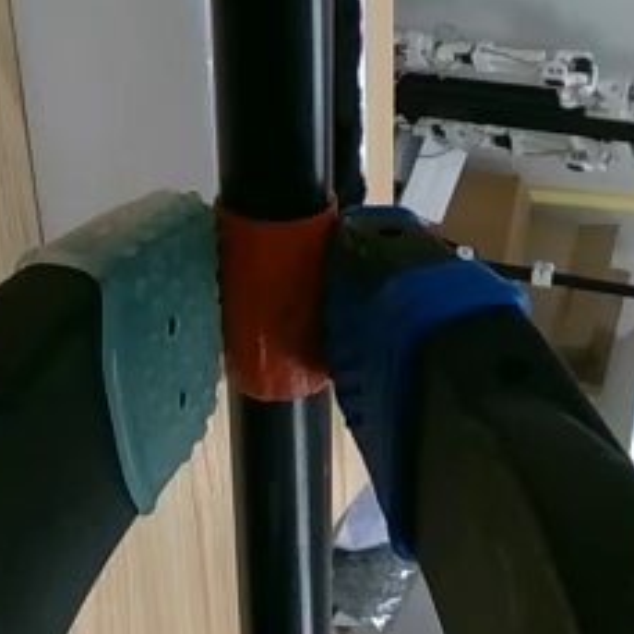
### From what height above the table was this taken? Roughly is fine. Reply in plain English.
The camera is 25cm above the table.

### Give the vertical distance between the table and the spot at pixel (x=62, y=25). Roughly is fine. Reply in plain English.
Relative to the table, the height of the spot at pixel (x=62, y=25) is 2cm.

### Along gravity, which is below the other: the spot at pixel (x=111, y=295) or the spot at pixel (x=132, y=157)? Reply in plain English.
The one that's lower is the spot at pixel (x=132, y=157).

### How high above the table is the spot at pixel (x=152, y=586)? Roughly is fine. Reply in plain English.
Measured up from the table, the spot at pixel (x=152, y=586) is at 0cm.

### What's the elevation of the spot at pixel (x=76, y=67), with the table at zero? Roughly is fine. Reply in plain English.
Relative to the table, the height of the spot at pixel (x=76, y=67) is 3cm.

